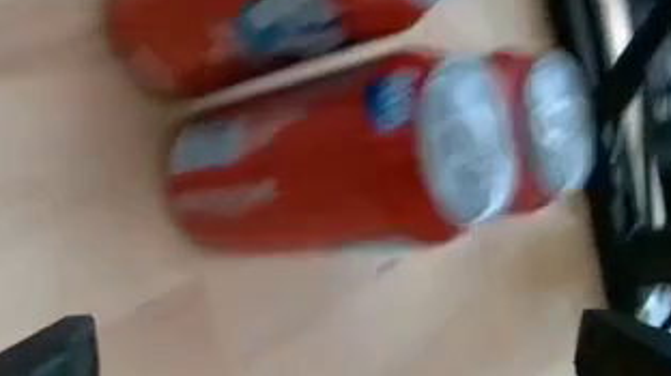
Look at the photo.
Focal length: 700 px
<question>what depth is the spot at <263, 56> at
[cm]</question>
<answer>23.8 cm</answer>
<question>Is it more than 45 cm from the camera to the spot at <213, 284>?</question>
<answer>No</answer>
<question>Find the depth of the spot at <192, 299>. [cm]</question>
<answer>28.2 cm</answer>
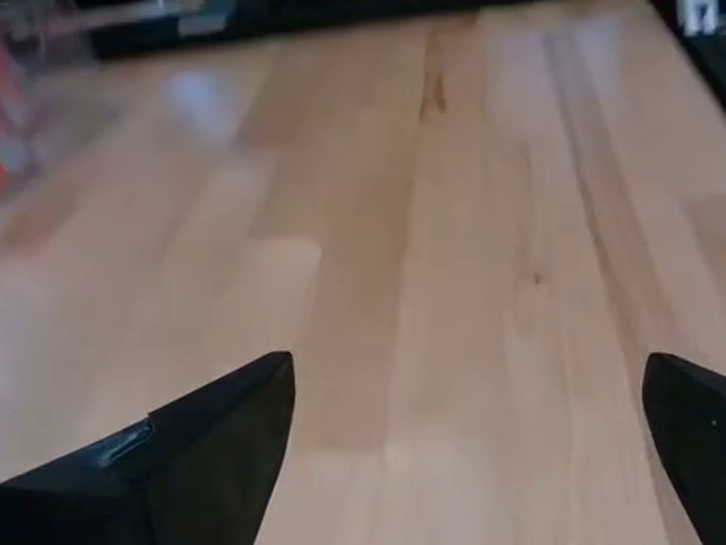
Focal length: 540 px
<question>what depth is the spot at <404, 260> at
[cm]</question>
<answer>27.5 cm</answer>
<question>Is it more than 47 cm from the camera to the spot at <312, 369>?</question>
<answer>No</answer>
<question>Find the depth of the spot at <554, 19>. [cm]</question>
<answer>45.3 cm</answer>
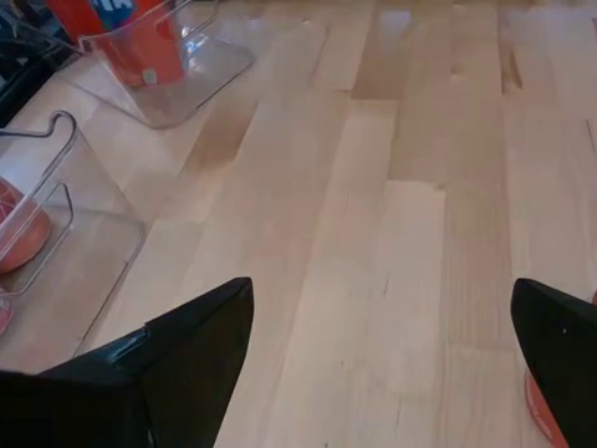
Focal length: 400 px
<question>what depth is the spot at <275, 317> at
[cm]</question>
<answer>27.8 cm</answer>
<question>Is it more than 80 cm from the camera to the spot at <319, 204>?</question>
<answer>No</answer>
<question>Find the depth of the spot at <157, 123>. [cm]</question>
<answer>42.6 cm</answer>
